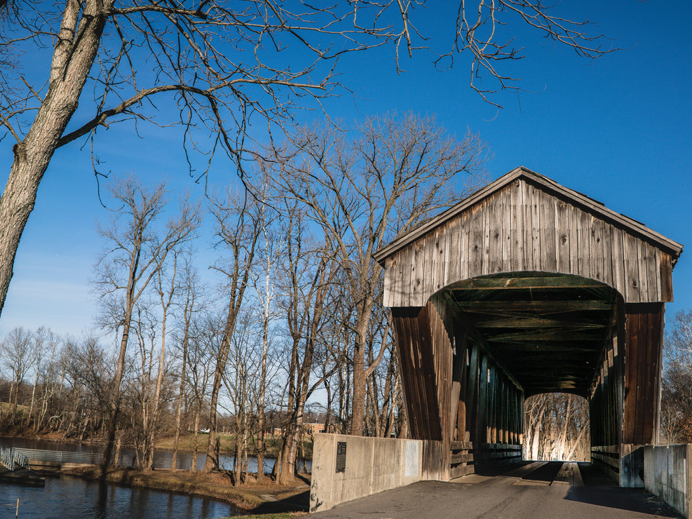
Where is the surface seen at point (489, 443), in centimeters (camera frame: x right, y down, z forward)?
(470, 605, 1801)

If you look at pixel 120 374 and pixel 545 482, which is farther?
pixel 120 374

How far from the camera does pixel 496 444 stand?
19.9 m

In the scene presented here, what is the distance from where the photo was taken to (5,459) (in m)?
26.1

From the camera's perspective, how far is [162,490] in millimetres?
22569

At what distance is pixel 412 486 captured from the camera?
31.9 feet

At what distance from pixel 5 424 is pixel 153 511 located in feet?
143

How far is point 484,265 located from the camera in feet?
32.1

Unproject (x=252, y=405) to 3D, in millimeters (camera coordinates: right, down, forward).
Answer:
(-3684, 5777, 21629)

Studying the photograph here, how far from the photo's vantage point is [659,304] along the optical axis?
340 inches

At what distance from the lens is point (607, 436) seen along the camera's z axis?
52.6ft

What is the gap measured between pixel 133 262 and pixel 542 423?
40767mm

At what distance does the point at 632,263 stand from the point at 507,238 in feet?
6.65

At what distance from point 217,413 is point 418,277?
1742cm

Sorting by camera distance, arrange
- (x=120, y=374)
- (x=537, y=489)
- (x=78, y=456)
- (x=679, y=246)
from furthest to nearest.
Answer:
(x=78, y=456)
(x=120, y=374)
(x=537, y=489)
(x=679, y=246)

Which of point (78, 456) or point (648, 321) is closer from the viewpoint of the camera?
point (648, 321)

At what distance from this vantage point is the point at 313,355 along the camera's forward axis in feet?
79.2

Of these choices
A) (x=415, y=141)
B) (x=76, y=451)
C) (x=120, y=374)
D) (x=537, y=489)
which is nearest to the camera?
(x=537, y=489)

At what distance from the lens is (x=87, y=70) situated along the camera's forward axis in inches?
185

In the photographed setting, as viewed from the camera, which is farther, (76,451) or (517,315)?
(76,451)

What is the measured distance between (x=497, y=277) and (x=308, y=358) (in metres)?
13.9

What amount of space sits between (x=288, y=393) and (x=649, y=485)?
16175mm

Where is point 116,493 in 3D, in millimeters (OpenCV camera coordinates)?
(-9116, 9299, 21752)
